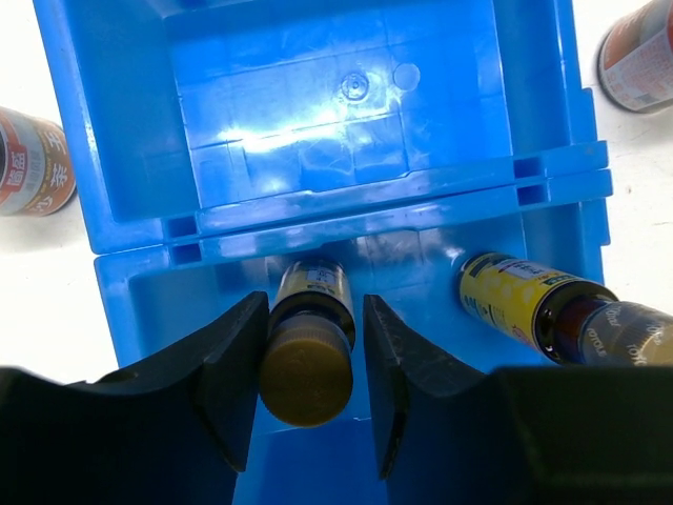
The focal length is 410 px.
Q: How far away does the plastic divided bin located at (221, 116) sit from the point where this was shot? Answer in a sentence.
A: Seen from the camera, the plastic divided bin located at (221, 116) lies at a depth of 26.1 cm.
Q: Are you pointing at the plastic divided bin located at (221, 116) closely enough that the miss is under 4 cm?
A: No.
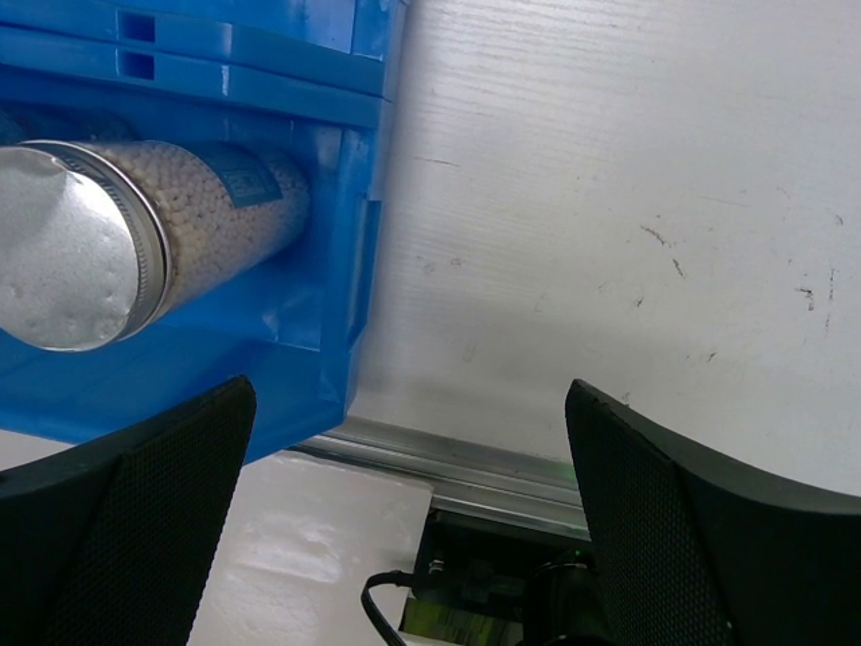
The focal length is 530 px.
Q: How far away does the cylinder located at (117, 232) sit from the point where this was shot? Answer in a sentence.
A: Seen from the camera, the cylinder located at (117, 232) lies at a depth of 13.9 cm.
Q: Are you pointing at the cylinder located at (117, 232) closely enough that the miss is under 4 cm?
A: No.
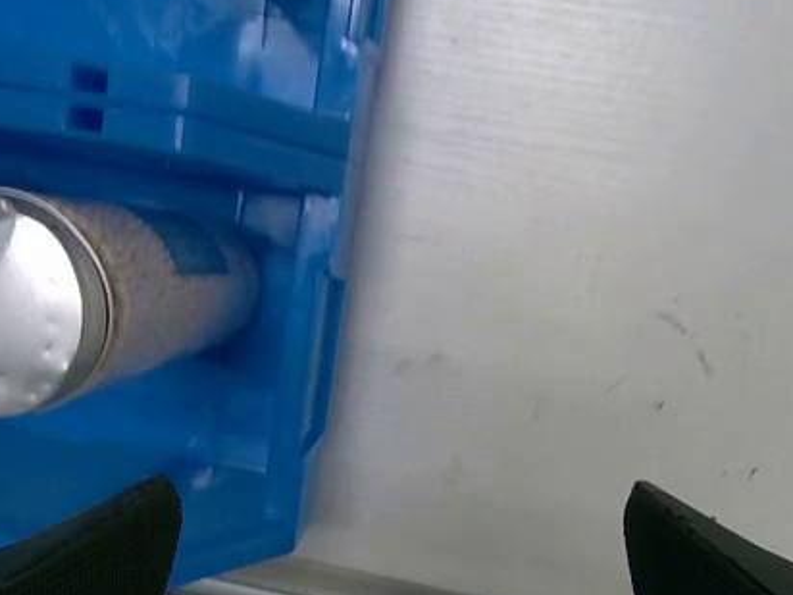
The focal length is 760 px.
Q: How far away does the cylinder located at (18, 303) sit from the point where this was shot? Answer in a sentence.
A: Seen from the camera, the cylinder located at (18, 303) lies at a depth of 18.6 cm.
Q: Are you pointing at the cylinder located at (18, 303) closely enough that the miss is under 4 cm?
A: No.
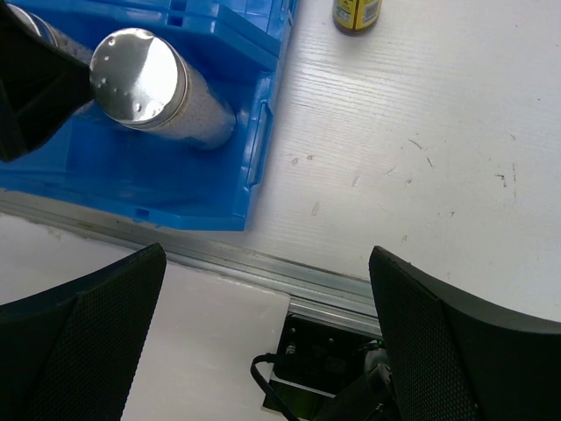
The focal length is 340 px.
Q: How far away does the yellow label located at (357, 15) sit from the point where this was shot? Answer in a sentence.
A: Seen from the camera, the yellow label located at (357, 15) lies at a depth of 29.4 cm.
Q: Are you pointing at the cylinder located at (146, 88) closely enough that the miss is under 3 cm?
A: No.
